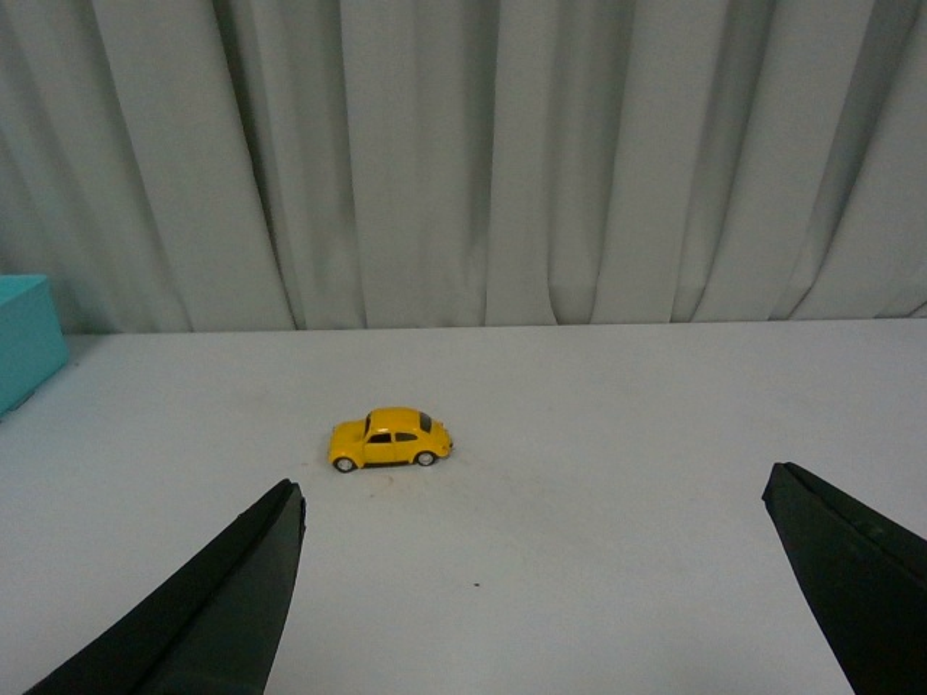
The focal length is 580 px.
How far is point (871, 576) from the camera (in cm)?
7.7
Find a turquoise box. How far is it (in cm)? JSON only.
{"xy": [34, 351], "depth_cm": 60.6}
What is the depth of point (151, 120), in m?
0.535
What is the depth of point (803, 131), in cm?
54.9
